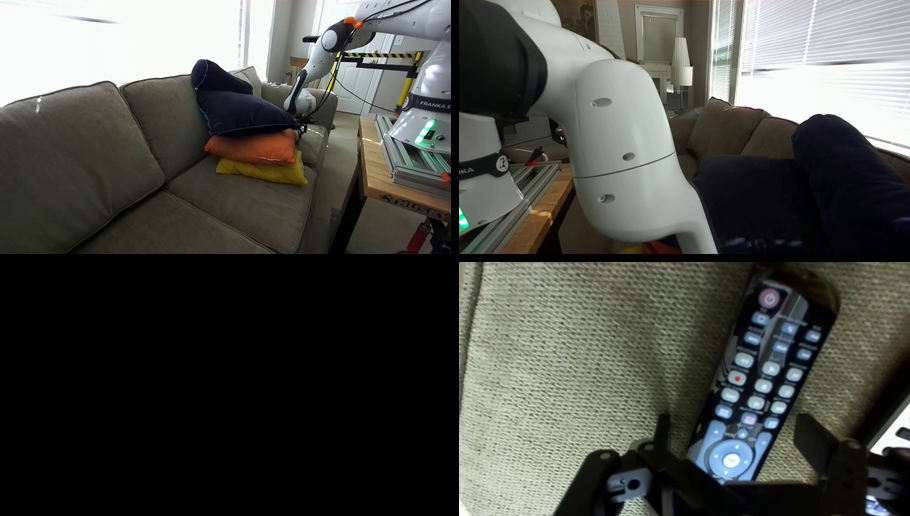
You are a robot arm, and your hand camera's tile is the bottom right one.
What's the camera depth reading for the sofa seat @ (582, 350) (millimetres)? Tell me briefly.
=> The scene depth at the sofa seat @ (582, 350) is 146 millimeters.
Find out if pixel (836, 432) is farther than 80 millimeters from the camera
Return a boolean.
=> true
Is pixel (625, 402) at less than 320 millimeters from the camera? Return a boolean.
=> true
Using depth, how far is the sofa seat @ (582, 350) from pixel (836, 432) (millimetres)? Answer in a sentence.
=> Pixel (836, 432) lies at a distance from the sofa seat @ (582, 350) of about 167 millimeters.
